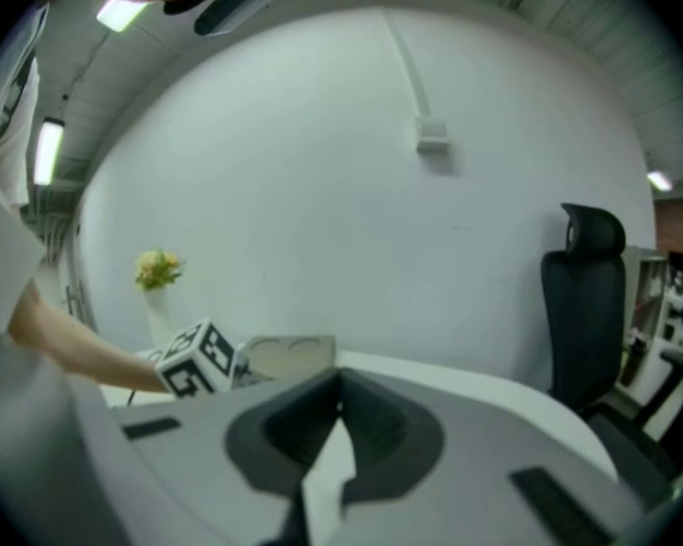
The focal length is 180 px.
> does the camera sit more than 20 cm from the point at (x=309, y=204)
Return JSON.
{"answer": true}
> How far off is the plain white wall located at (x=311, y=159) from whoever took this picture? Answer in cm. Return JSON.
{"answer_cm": 46.8}
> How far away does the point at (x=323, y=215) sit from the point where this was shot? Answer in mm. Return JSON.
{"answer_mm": 481}
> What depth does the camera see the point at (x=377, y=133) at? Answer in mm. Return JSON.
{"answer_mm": 433}
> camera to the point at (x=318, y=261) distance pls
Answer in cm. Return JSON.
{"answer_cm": 49.8}
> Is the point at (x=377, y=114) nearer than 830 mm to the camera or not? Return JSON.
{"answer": true}
